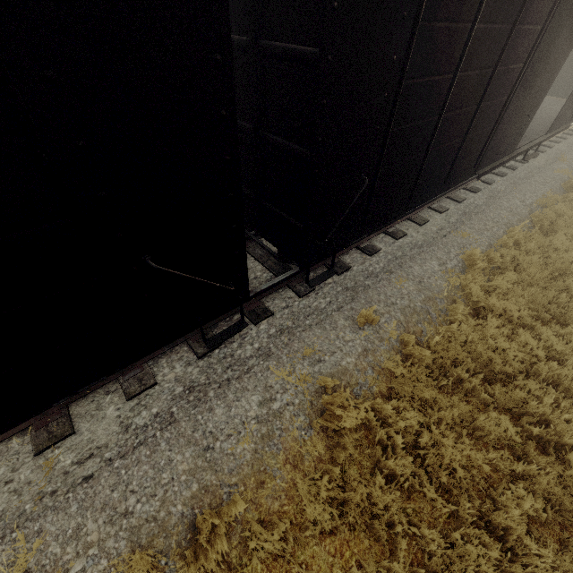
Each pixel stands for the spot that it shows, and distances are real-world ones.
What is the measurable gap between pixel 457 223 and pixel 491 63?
398 cm

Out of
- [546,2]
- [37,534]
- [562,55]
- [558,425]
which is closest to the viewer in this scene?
[37,534]

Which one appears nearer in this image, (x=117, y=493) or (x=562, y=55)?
(x=117, y=493)

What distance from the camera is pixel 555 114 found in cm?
1140

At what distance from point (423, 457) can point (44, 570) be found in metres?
4.42

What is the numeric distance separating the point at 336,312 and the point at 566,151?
579 inches

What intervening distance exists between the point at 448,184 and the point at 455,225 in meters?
1.91

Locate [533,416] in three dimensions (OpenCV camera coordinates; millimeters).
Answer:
(3857, 2037, 4480)

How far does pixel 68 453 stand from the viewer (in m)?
3.39

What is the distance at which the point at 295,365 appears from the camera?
177 inches

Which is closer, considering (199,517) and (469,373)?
(199,517)

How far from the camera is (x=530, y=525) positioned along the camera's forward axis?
3.51 meters

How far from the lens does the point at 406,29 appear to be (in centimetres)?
293

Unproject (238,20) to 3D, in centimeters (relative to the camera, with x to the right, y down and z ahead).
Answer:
(-52, -288, 309)

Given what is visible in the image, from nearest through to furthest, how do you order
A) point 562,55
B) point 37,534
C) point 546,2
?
point 37,534 < point 546,2 < point 562,55

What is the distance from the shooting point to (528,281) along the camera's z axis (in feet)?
21.1

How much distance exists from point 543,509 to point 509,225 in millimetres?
6882

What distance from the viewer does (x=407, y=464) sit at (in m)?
3.71

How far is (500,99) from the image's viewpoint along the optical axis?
542 cm

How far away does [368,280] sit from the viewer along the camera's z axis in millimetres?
5895

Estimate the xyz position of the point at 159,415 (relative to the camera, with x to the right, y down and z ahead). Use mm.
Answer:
(-1679, 1715, 3797)

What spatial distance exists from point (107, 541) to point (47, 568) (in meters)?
0.52

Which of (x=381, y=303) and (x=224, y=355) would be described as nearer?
(x=224, y=355)
